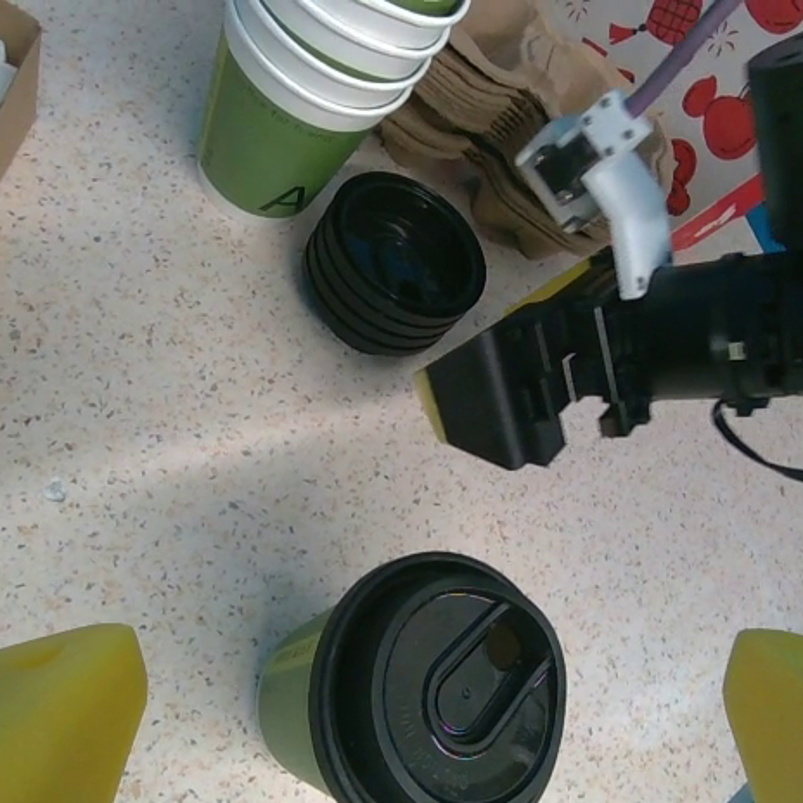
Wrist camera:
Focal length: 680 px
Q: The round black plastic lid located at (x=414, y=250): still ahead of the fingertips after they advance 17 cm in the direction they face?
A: yes
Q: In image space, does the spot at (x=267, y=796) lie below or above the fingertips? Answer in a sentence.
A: In the photo, the spot at (x=267, y=796) is below the fingertips.
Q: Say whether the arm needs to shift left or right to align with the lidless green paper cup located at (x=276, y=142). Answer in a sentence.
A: To center on the lidless green paper cup located at (x=276, y=142), the arm must translate left.
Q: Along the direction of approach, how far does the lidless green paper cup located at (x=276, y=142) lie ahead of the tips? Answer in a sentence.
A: Depth-wise, along the approach, the lidless green paper cup located at (x=276, y=142) lies in front of the fingers by 255 mm.
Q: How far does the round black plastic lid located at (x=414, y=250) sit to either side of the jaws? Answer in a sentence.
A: Lining my fingers up with the round black plastic lid located at (x=414, y=250) takes a sideways move of 12 mm to the left.
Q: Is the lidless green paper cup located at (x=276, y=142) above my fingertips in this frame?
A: Yes.
